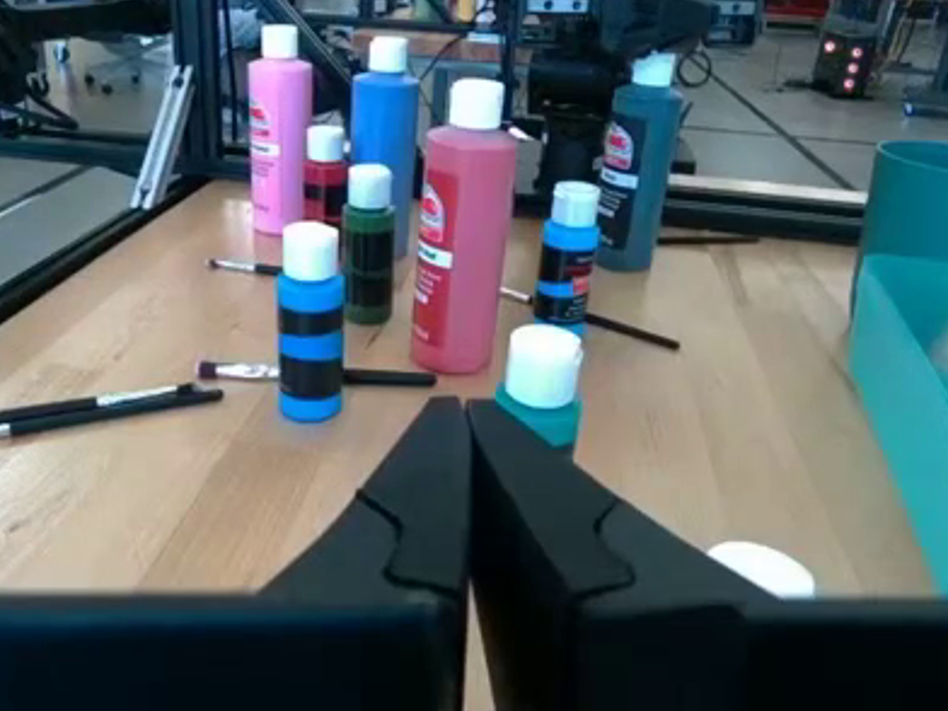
<question>The arm must reach the blue bottle at column 310, row 284, starting from the pink-red bottle at column 472, row 151; which direction across the image is that, left or right?
a) left b) right</question>
<answer>a) left</answer>
<question>To reach the pink-red bottle at column 472, row 151 starting at the blue bottle at column 310, row 284, which would be the wrong way to move in the image, left or right?
a) left b) right</question>
<answer>a) left</answer>
